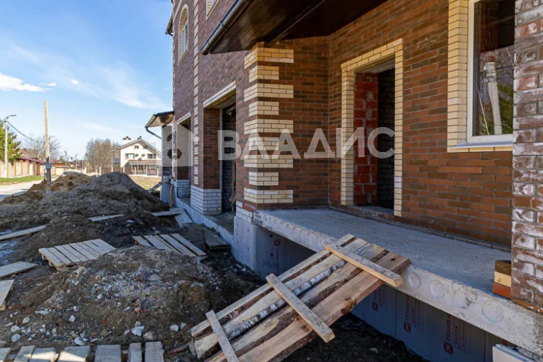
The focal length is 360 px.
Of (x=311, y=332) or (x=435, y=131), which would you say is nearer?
(x=311, y=332)

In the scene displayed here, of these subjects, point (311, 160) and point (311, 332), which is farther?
point (311, 160)

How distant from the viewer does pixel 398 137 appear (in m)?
3.88

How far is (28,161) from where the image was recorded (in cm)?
4208

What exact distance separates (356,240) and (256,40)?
318 centimetres

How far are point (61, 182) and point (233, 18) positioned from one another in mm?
14534

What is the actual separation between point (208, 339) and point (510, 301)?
210cm

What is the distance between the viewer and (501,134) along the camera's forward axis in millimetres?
2959

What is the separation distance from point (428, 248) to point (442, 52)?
1.82 metres

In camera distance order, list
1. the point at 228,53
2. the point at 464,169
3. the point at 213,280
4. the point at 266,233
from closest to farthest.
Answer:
the point at 464,169 → the point at 213,280 → the point at 266,233 → the point at 228,53

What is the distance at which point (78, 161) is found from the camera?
6836 cm

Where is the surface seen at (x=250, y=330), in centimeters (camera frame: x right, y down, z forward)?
(-16, 111, 278)

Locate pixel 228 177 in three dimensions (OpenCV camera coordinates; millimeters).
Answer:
(-1051, -100, 8662)

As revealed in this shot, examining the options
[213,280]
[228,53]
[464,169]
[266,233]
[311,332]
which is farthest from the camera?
[228,53]

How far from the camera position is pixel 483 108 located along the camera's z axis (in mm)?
3102

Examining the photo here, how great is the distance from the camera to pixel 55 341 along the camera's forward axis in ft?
10.4

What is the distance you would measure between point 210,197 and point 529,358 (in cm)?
694

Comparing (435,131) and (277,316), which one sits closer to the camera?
(277,316)

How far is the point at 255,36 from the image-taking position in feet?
15.4

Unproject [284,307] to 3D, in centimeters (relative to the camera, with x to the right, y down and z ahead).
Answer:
(10, 96, 282)

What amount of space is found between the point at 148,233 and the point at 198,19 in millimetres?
5535

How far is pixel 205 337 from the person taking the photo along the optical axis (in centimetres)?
297

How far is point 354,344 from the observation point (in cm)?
330
